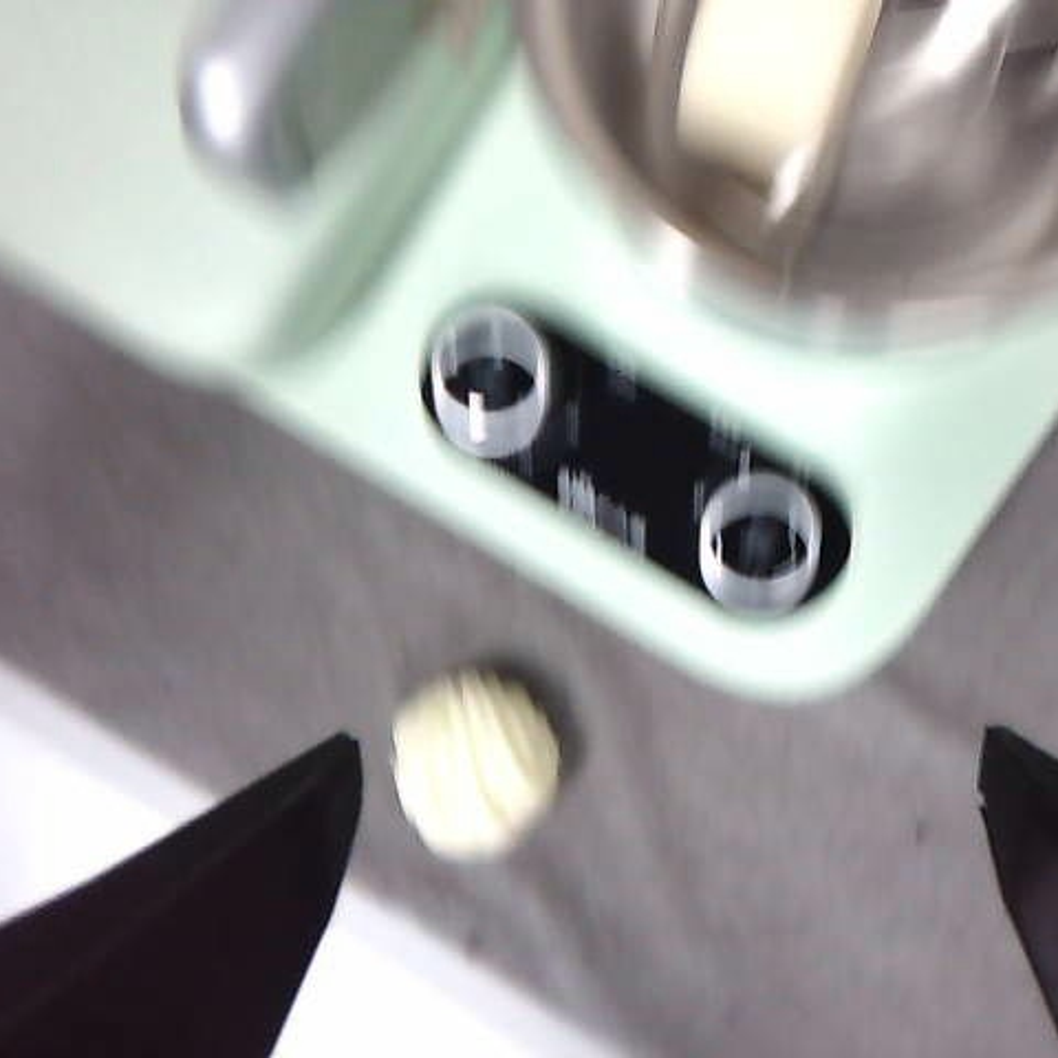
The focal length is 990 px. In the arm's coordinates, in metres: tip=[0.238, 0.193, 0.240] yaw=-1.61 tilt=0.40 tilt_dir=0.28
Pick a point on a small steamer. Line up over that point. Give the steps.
Small steamer: at (918, 133)
Going straight down, the gripper lands at: (742, 637)
Gap right in the image ≈ 0.041 m
Gap up in the image ≈ 0.125 m
Image right, in the arm's axes = (cos(yaw), sin(yaw)) = (cos(-1.61), sin(-1.61)) = (-0.039, -0.999)
Image up, in the arm's axes = (-sin(yaw), cos(yaw)) = (0.999, -0.039)
Move = gap right × image right + gap up × image up = 0.041 × (-0.039, -0.999) + 0.125 × (0.999, -0.039) = (0.123, -0.046) m
New position = tip + move = (0.238, 0.193) + (0.123, -0.046) = (0.361, 0.147) m
Distance to move = √(0.123² + (-0.046)²) = 0.131 m
Lined up already (within 0.02 m)? 0.131 ≥ 0.02, so no
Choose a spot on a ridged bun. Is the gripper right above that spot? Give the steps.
Ridged bun: at (479, 761)
Going straight down, the gripper lands at: (742, 637)
Gap right in the image ≈ -0.086 m
Gap up in the image ≈ -0.046 m
Image right, in the arm's axes = (cos(yaw), sin(yaw)) = (cos(-1.61), sin(-1.61)) = (-0.039, -0.999)
Image up, in the arm's axes = (-sin(yaw), cos(yaw)) = (0.999, -0.039)
Move = gap right × image right + gap up × image up = -0.086 × (-0.039, -0.999) + (-0.046) × (0.999, -0.039) = (-0.043, 0.088) m
New position = tip + move = (0.238, 0.193) + (-0.043, 0.088) = (0.195, 0.281) m
Distance to move = √((-0.043)² + 0.088²) = 0.098 m
Lined up (within 0.02 m)? 0.098 ≥ 0.02, so no
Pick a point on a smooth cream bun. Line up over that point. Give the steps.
Smooth cream bun: at (768, 67)
Going straight down, the gripper lands at: (742, 637)
Gap right in the image ≈ 0.007 m
Gap up in the image ≈ 0.129 m
Image right, in the arm's axes = (cos(yaw), sin(yaw)) = (cos(-1.61), sin(-1.61)) = (-0.039, -0.999)
Image up, in the arm's axes = (-sin(yaw), cos(yaw)) = (0.999, -0.039)
Move = gap right × image right + gap up × image up = 0.007 × (-0.039, -0.999) + 0.129 × (0.999, -0.039) = (0.129, -0.012) m
New position = tip + move = (0.238, 0.193) + (0.129, -0.012) = (0.367, 0.181) m
Distance to move = √(0.129² + (-0.012)²) = 0.130 m
Lined up already (within 0.02 m)? 0.130 ≥ 0.02, so no
